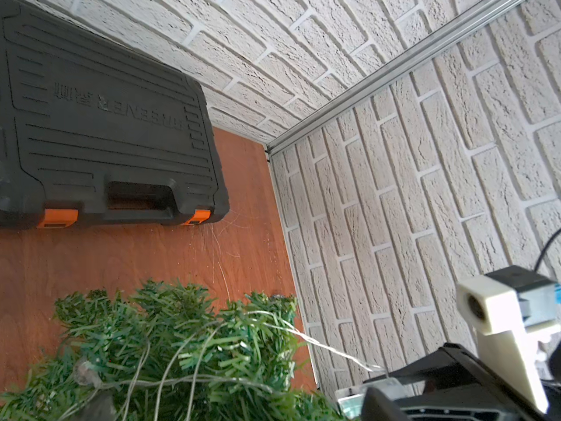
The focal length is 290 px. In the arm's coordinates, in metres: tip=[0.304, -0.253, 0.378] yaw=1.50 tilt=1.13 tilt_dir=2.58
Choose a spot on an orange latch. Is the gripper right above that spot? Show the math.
Orange latch: at (58, 218)
Where the gripper would land: (12, 390)
Gap right in the image ≈ -0.013 m (measured parallel to the ground, though from here the point appears right of the landing spot)
Gap up in the image ≈ 0.173 m
Image right, in the arm's axes = (cos(yaw), sin(yaw)) = (cos(1.50), sin(1.50)) = (0.071, 0.997)
Image up, in the arm's axes = (-sin(yaw), cos(yaw)) = (-0.997, 0.071)
Move = gap right × image right + gap up × image up = -0.013 × (0.071, 0.997) + 0.173 × (-0.997, 0.071) = (-0.173, -0.001) m
Goal = tip + move = (0.304, -0.253) + (-0.173, -0.001) = (0.131, -0.254) m
Length of the move = √((-0.173)² + (-0.001)²) = 0.173 m
Lined up (within 0.02 m)? 0.173 ≥ 0.02, so no
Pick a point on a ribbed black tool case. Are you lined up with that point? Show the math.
Ribbed black tool case: at (90, 127)
Where the gripper would land: (12, 390)
Gap right in the image ≈ -0.010 m (measured parallel to the ground, though from here the point appears right of the landing spot)
Gap up in the image ≈ 0.298 m
Image right, in the arm's axes = (cos(yaw), sin(yaw)) = (cos(1.50), sin(1.50)) = (0.071, 0.997)
Image up, in the arm's axes = (-sin(yaw), cos(yaw)) = (-0.997, 0.071)
Move = gap right × image right + gap up × image up = -0.010 × (0.071, 0.997) + 0.298 × (-0.997, 0.071) = (-0.298, 0.011) m
Goal = tip + move = (0.304, -0.253) + (-0.298, 0.011) = (0.006, -0.242) m
Length of the move = √((-0.298)² + 0.011²) = 0.298 m
Lined up (within 0.02 m)? 0.298 ≥ 0.02, so no
